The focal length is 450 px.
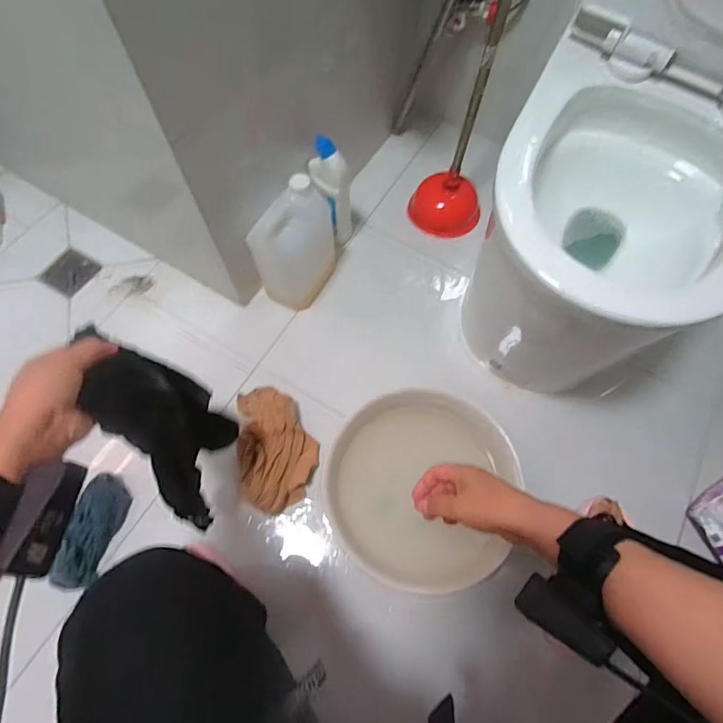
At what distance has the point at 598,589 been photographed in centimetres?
33.6

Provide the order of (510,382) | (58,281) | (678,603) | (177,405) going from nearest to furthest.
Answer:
1. (678,603)
2. (177,405)
3. (510,382)
4. (58,281)

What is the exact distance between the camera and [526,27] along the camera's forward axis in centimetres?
83.3

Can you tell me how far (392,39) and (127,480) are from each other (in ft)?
3.211

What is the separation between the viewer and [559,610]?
0.356 meters

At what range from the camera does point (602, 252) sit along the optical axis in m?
0.729

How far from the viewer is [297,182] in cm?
76.6

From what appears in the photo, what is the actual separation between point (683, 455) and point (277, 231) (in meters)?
0.860

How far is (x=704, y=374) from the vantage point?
0.887m

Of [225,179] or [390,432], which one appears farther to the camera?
[225,179]

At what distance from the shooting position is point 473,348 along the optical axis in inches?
35.20

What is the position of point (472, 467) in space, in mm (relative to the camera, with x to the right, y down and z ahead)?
(110, 105, 443)

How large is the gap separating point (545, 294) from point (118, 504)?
734 millimetres

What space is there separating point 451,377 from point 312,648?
1.724 ft

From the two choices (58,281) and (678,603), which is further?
(58,281)

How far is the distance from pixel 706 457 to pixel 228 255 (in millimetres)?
989

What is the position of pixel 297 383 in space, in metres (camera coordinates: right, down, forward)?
(-0.129, 0.044, 0.900)

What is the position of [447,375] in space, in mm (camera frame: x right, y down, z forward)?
(176, 28, 909)

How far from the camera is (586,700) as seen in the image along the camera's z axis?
641mm

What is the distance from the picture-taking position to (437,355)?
3.007 ft

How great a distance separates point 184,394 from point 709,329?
1.004 meters

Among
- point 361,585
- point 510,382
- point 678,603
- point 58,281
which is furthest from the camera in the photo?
point 58,281
